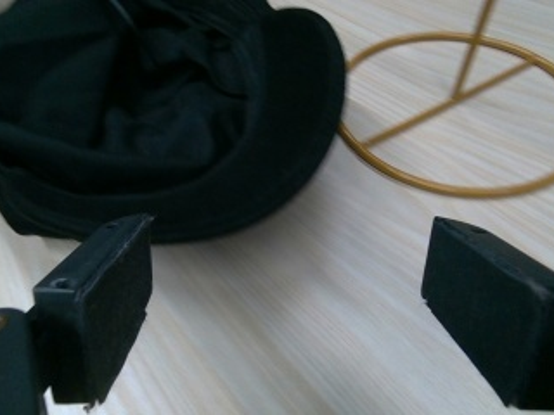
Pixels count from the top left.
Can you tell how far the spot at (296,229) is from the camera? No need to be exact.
0.21 meters
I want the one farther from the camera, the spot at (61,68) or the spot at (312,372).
the spot at (61,68)
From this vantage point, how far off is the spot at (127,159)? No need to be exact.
0.18 meters
